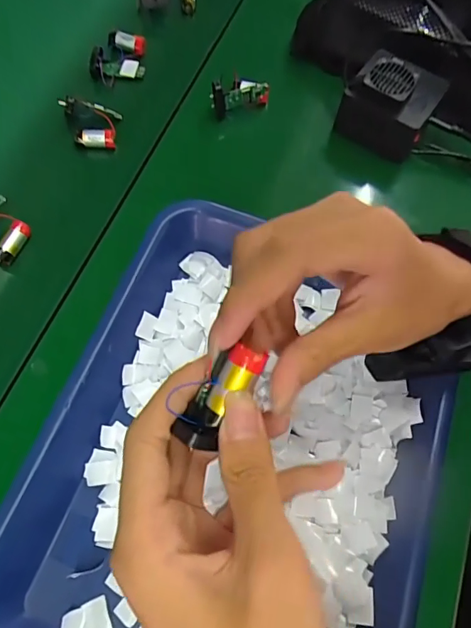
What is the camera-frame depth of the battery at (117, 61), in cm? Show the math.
Opposite edges: (89, 67), (145, 67)
True size across the line of sight: about 5.6 cm
Size in the image = 145 - 89 = 56 px
Focal length: about 440 px
Distance = focal length * true size / size in the image = 440 * 5.6 / 56 = 44.0 cm
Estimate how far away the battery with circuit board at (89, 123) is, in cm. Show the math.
Opposite edges: (66, 119), (122, 119)
True size across the line of sight: about 5.2 cm
Size in the image = 122 - 66 = 56 px
Distance = focal length * true size / size in the image = 440 * 5.2 / 56 = 40.9 cm
